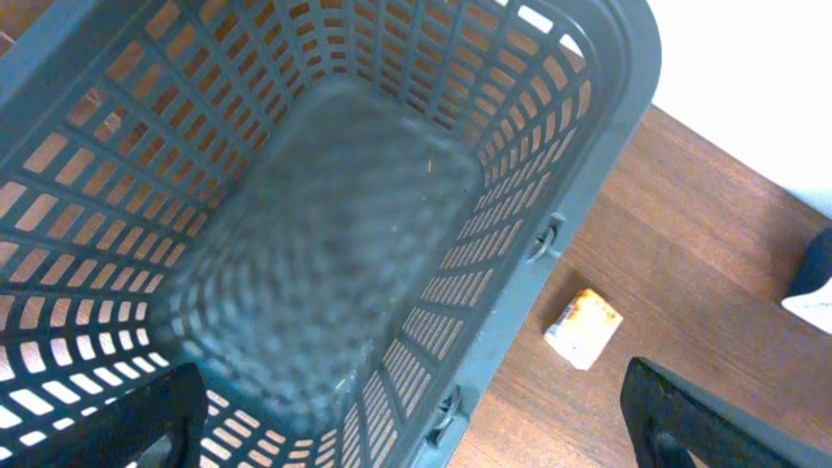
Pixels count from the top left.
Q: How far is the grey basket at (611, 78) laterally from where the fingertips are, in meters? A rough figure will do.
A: 0.11 meters right
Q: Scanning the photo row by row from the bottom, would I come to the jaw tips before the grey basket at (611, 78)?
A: yes
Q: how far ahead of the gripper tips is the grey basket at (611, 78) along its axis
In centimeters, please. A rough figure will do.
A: 19 centimeters
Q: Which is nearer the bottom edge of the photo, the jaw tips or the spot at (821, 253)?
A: the jaw tips
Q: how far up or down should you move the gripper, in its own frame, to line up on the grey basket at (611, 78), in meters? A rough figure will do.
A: 0.05 meters up
